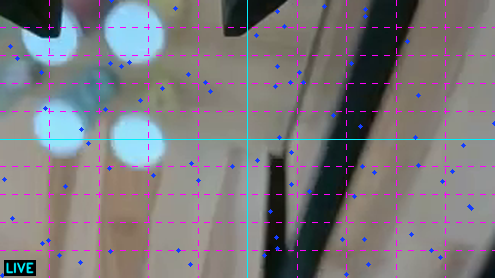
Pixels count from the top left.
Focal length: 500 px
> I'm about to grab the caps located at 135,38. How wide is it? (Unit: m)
0.027 meters
